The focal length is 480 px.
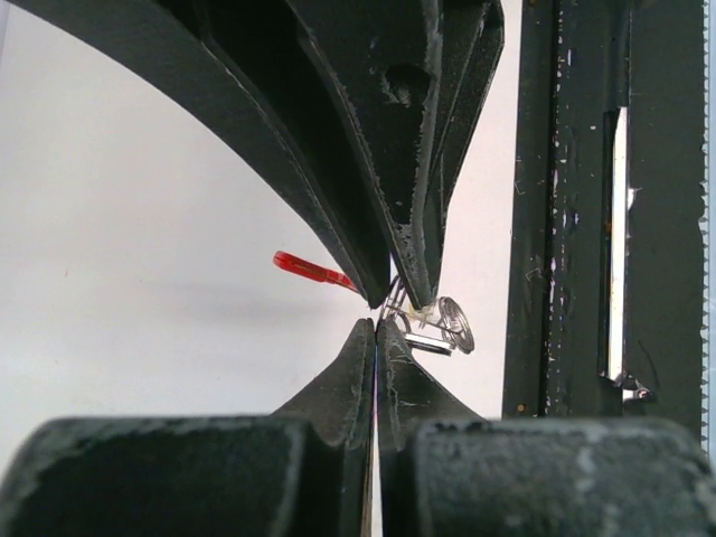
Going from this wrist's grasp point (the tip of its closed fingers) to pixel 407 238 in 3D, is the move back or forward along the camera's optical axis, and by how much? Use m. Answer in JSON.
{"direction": "back", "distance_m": 0.039}

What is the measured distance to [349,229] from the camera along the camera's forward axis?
0.375 feet

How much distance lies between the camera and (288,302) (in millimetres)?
500

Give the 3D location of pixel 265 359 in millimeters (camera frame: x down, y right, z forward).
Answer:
(94, -94, 500)

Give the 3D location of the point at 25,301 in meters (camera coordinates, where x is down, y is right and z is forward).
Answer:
(0.042, -0.419, 0.623)

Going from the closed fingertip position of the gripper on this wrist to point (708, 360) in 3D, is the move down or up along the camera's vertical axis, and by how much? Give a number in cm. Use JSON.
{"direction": "down", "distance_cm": 5.5}

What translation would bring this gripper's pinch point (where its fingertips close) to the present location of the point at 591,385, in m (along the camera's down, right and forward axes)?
(0.080, 0.190, 0.243)

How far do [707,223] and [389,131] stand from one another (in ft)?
1.328

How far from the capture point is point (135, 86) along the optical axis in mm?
605

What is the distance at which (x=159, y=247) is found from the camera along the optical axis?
0.563 meters

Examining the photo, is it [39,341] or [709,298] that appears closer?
[709,298]

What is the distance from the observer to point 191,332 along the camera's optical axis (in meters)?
0.535

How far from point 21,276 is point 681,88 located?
76.1cm

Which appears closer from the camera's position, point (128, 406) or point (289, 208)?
point (289, 208)

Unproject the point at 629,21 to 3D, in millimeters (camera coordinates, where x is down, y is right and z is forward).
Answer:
(-221, 243, 416)

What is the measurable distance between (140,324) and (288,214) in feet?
0.714

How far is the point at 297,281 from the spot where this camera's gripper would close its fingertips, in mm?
357

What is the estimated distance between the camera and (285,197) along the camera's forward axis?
109 mm

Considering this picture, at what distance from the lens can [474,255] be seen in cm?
44.3

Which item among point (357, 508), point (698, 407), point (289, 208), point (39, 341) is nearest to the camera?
point (357, 508)

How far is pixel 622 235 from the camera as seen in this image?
397 millimetres

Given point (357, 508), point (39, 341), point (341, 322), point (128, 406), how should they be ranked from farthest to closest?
point (39, 341) → point (128, 406) → point (341, 322) → point (357, 508)

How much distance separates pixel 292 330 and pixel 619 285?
0.308 m

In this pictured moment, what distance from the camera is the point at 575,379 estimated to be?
1.301 ft

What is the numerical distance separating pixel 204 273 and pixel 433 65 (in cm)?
50.2

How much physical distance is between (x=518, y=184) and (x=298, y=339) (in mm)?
263
